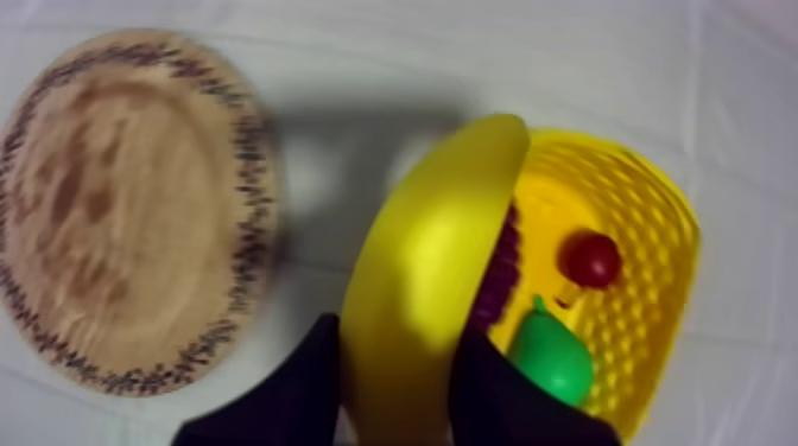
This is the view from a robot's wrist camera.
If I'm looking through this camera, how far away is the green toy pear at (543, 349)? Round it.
13 inches.
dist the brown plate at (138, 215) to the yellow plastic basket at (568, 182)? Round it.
13 inches.
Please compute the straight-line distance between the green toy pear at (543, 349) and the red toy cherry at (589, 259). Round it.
3 inches.
